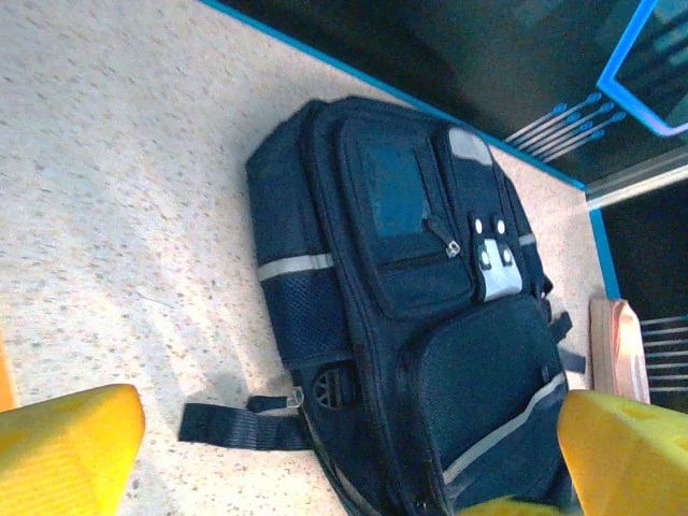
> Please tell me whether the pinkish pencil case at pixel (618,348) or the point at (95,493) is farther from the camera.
The pinkish pencil case at pixel (618,348)
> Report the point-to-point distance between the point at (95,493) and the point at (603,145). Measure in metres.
0.806 m
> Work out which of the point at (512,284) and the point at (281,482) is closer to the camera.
The point at (281,482)
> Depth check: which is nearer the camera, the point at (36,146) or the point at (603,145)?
The point at (36,146)
